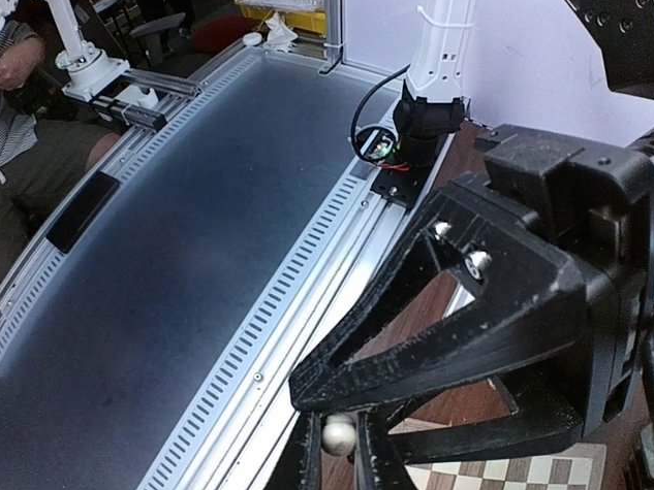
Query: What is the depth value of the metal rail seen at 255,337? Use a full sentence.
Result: The metal rail seen at 255,337 is at a depth of 16.0 in.
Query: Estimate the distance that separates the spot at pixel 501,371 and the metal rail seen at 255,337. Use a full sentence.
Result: The distance of the spot at pixel 501,371 from the metal rail seen at 255,337 is about 14.6 in.
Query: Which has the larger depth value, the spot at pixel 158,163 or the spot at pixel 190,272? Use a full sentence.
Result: Comparing the spot at pixel 158,163 with the spot at pixel 190,272, the object at greater depth is the spot at pixel 158,163.
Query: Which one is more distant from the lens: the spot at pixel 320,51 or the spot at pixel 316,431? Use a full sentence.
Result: Given the spot at pixel 320,51 and the spot at pixel 316,431, the farther one from the lens is the spot at pixel 320,51.
